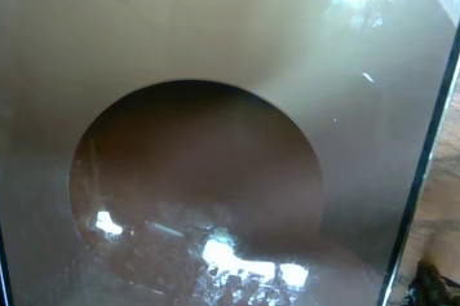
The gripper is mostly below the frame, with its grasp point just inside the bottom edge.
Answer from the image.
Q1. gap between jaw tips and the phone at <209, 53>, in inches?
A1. 2.2 inches.

